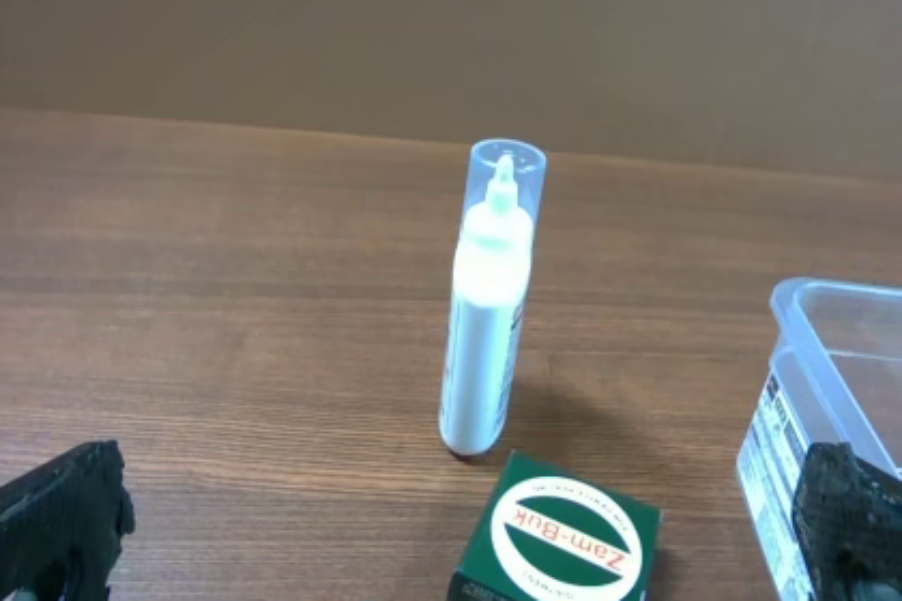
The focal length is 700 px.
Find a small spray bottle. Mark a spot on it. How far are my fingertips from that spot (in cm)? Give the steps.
Where the fingertips would meet: at (458, 478), depth: about 9.5 cm
Small spray bottle: at (503, 185), depth: about 27.1 cm
Ahead = object depth - fingertip depth = 27.1 - 9.5 = 17.6 cm
Right of the fingertips: about 1.6 cm
Down from the fingertips: about -5.2 cm
Total distance = sqrt(ahead^2 + right^2 + down^2) = sqrt(17.6^2 + 1.6^2 + (-5.2)^2) = 18.4 cm
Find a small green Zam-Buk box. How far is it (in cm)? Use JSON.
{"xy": [561, 544], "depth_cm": 25.6}
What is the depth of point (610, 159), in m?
0.637
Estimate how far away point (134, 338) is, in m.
0.367
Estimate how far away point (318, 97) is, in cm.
61.0
